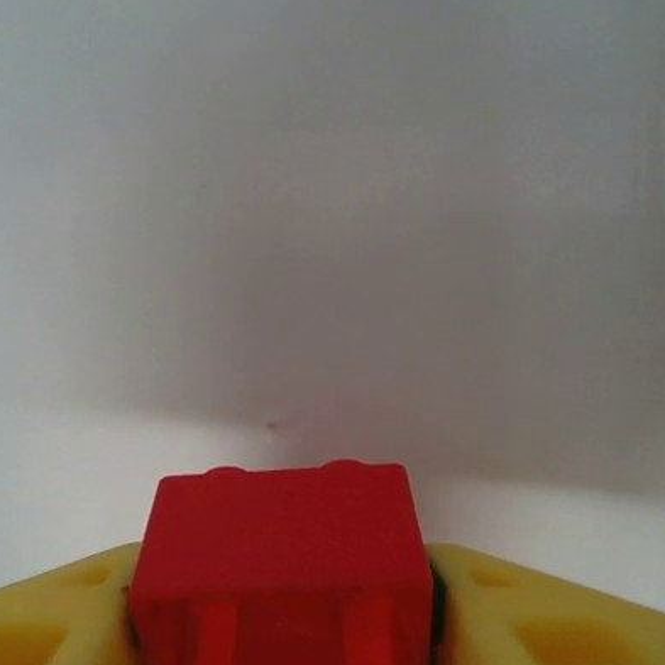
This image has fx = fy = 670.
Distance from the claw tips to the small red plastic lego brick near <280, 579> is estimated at 2.3 centimeters.
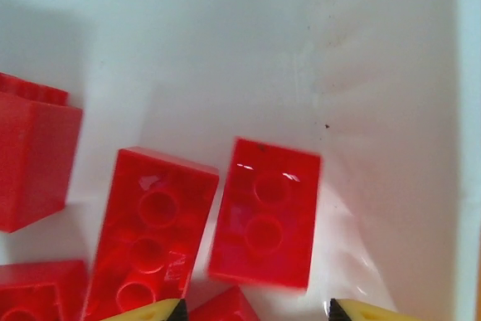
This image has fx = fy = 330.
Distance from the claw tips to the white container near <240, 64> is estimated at 8.6 centimeters.
